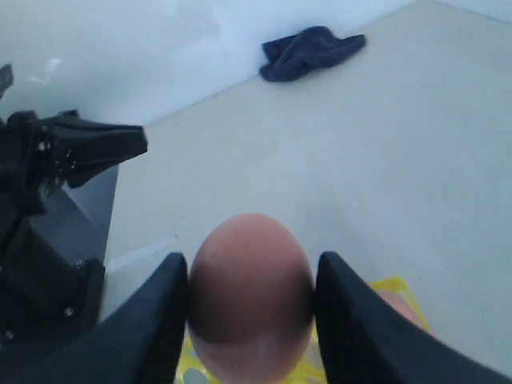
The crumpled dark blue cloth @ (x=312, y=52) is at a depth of 73.6cm.
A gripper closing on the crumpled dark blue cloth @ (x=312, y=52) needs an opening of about 8.0cm.
